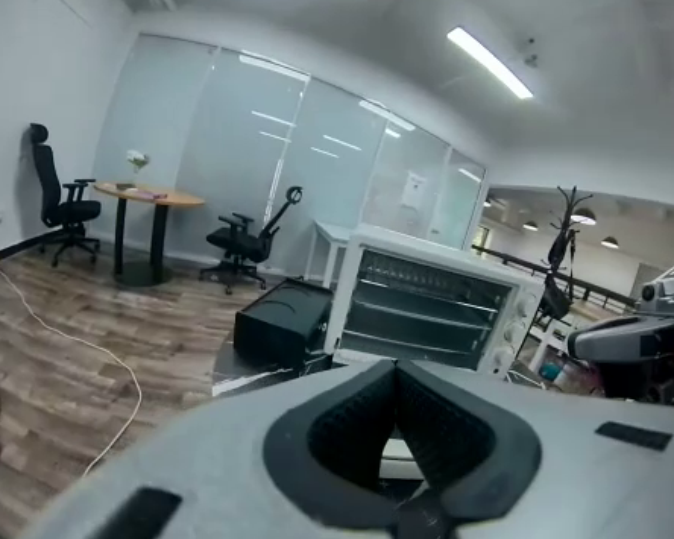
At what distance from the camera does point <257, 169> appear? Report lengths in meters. About 2.426 meters.
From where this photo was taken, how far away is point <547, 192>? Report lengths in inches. Somewhere near 90.1 inches.
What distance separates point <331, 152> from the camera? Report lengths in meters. 2.549 meters.
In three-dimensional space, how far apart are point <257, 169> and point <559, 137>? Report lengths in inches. Best guess: 158.4 inches.
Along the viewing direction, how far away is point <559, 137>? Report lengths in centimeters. Maybe 190.1 centimeters.
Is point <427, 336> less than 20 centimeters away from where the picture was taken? no
